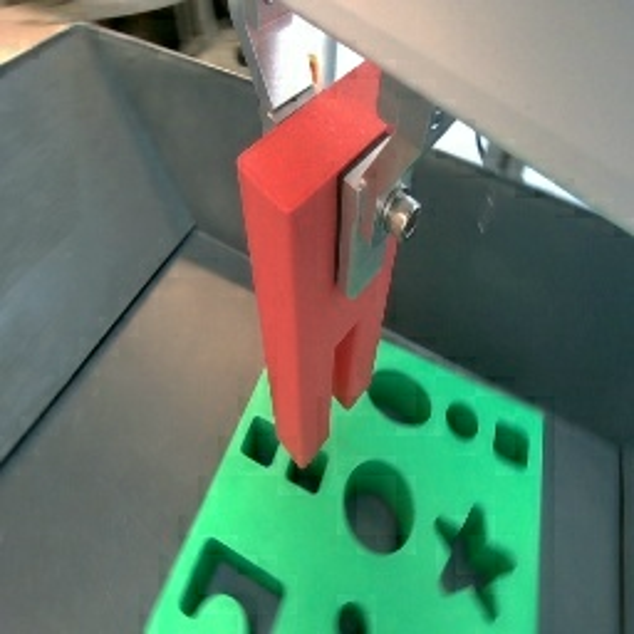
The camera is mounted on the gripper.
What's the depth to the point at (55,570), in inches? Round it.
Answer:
Around 12 in.
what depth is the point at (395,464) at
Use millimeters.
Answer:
Around 299 mm.
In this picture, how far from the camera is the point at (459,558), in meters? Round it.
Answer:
Around 0.31 m.
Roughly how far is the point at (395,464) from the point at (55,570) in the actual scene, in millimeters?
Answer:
Around 275 mm.
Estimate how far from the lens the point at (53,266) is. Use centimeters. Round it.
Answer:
Around 38 cm.
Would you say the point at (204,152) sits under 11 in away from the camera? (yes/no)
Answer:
No.
